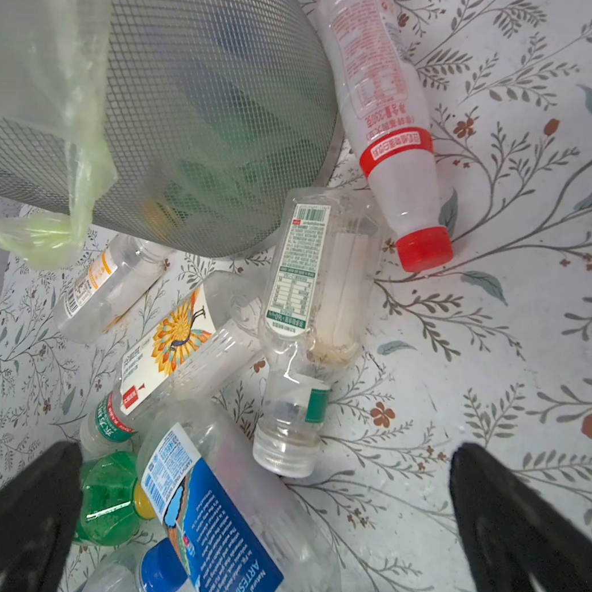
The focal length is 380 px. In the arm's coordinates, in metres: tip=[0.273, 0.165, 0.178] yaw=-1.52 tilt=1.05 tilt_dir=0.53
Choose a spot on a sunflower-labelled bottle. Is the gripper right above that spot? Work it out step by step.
Sunflower-labelled bottle: at (201, 345)
Where the gripper would land: (449, 441)
Offset right in the image: about -0.126 m
Offset up in the image: about 0.054 m
Image right, in the arm's axes = (cos(yaw), sin(yaw)) = (cos(-1.52), sin(-1.52)) = (0.051, -0.999)
Image up, in the arm's axes = (-sin(yaw), cos(yaw)) = (0.999, 0.051)
Move = offset right * image right + offset up * image up = -0.126 * (0.051, -0.999) + 0.054 * (0.999, 0.051) = (0.048, 0.129) m
New position = tip + move = (0.273, 0.165) + (0.048, 0.129) = (0.321, 0.294) m
Length of the move = sqrt(0.048^2 + 0.129^2) = 0.138 m
Lined up (within 0.02 m)? 0.138 >= 0.02, so no
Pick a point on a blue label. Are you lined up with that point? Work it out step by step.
Blue label: at (228, 562)
Where the gripper would land: (449, 441)
Offset right in the image: about -0.101 m
Offset up in the image: about -0.052 m
Image right, in the arm's axes = (cos(yaw), sin(yaw)) = (cos(-1.52), sin(-1.52)) = (0.051, -0.999)
Image up, in the arm's axes = (-sin(yaw), cos(yaw)) = (0.999, 0.051)
Move = offset right * image right + offset up * image up = -0.101 * (0.051, -0.999) + (-0.052) * (0.999, 0.051) = (-0.057, 0.098) m
New position = tip + move = (0.273, 0.165) + (-0.057, 0.098) = (0.216, 0.263) m
Length of the move = sqrt((-0.057)^2 + 0.098^2) = 0.113 m
Lined up (within 0.02 m)? 0.113 >= 0.02, so no
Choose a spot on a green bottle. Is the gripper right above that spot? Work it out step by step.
Green bottle: at (118, 507)
Where the gripper would land: (449, 441)
Offset right in the image: about -0.232 m
Offset up in the image: about -0.044 m
Image right, in the arm's axes = (cos(yaw), sin(yaw)) = (cos(-1.52), sin(-1.52)) = (0.051, -0.999)
Image up, in the arm's axes = (-sin(yaw), cos(yaw)) = (0.999, 0.051)
Move = offset right * image right + offset up * image up = -0.232 * (0.051, -0.999) + (-0.044) * (0.999, 0.051) = (-0.056, 0.230) m
New position = tip + move = (0.273, 0.165) + (-0.056, 0.230) = (0.217, 0.395) m
Length of the move = sqrt((-0.056)^2 + 0.230^2) = 0.237 m
Lined up (within 0.02 m)? 0.237 >= 0.02, so no
